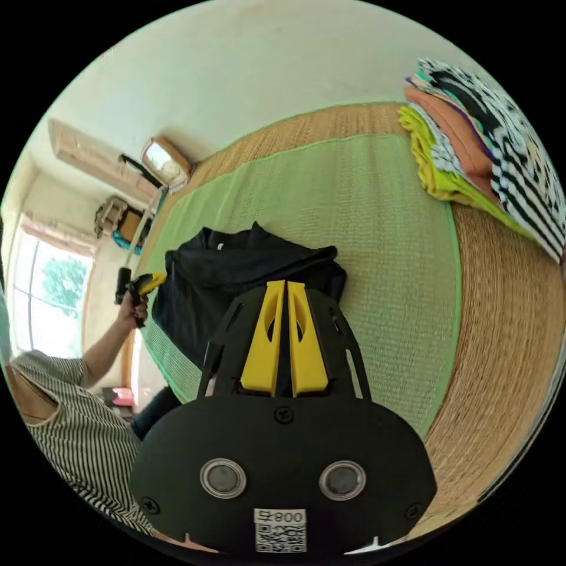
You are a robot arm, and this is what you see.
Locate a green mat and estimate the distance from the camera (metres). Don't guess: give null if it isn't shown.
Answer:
(365, 194), 0.237 meters
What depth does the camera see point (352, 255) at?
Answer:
0.230 meters.
